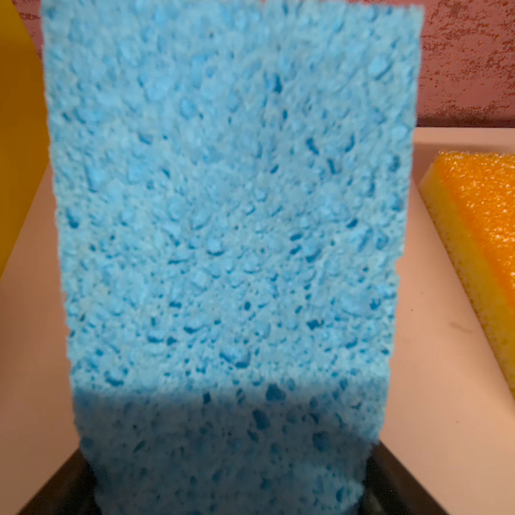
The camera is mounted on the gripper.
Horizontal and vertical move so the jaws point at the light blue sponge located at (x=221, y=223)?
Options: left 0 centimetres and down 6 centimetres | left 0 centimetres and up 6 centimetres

left 0 centimetres and up 6 centimetres

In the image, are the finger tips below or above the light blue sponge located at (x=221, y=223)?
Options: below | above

below

